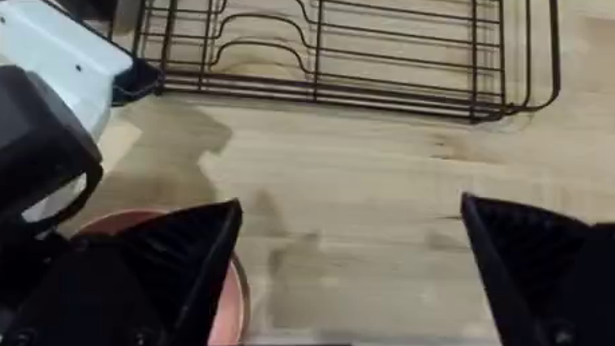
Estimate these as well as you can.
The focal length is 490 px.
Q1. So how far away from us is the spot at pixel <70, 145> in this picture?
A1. 24.3 centimeters

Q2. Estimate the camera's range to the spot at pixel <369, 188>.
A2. 47.3 centimeters

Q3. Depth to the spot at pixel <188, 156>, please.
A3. 47.4 centimeters

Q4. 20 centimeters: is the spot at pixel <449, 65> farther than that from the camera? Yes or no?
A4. yes

